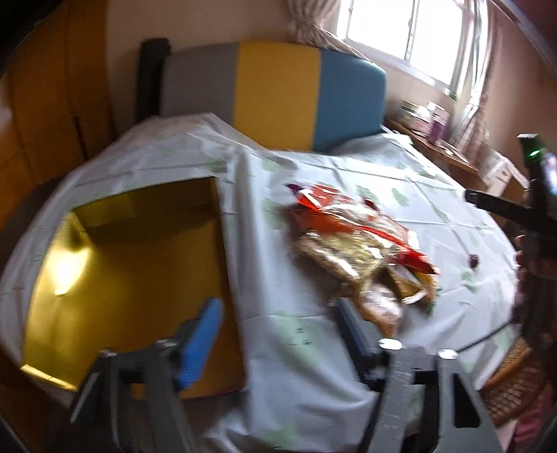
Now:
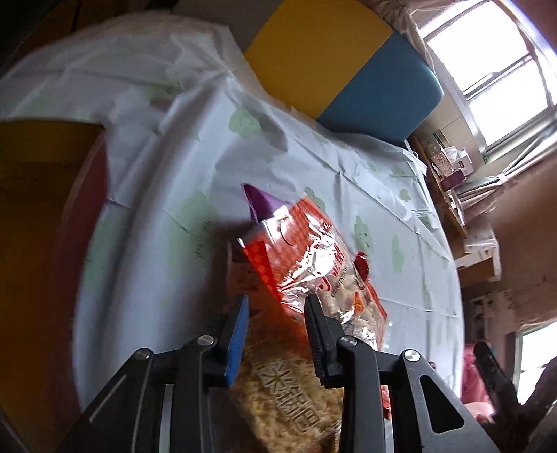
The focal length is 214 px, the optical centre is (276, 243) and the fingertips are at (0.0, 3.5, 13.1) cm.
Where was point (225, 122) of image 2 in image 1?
[260, 167]
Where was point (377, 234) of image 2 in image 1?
[376, 190]
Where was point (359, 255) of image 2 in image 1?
[365, 200]
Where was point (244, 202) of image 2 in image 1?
[290, 196]
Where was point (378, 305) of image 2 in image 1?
[395, 222]
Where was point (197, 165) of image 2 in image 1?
[259, 188]
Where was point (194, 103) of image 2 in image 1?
[240, 163]
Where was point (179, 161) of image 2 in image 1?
[251, 187]
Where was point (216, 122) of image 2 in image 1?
[256, 168]
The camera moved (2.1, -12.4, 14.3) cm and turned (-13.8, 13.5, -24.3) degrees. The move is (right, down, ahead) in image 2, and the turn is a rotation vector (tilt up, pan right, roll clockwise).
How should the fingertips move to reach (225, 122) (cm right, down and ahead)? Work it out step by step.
Same point in image 1: (260, 167)
Lens distortion: too large to triangulate
Estimated depth: about 19.7 cm
Right of the camera: about -5.4 cm
Down from the camera: about -12.8 cm
From the fingertips = (right, down, depth) - fingertips = (-5.4, -12.8, 19.7) - (0.0, 3.5, 13.1) = (-5.4, -16.3, 6.6) cm
Between the fingers? no
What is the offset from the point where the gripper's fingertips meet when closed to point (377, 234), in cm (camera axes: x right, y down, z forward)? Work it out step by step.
Same point in image 1: (376, 190)
Lens distortion: significant, but it mostly cancels in the depth
Without the rotation = (376, 190) rotated by (13.8, -13.5, 24.3) degrees = (348, 176)
Shift in y = 176 - 234 = -58 px
Pixels from centre = 176 - 243 = -67 px
Depth = (focal length * move down - pixels from centre * move ahead) / shift = (214 * (-12.4) - (-67) * 14.3) / (-58) = (-2653.6 - (-958.1)) / (-58) = -1695.5 / (-58) = 29.2 cm
Right of the camera: about 14.9 cm
Down from the camera: about -1.3 cm
From the fingertips = (right, down, depth) - fingertips = (14.9, -1.3, 29.2) - (0.0, 3.5, 13.1) = (14.9, -4.8, 16.1) cm
Between the fingers? no
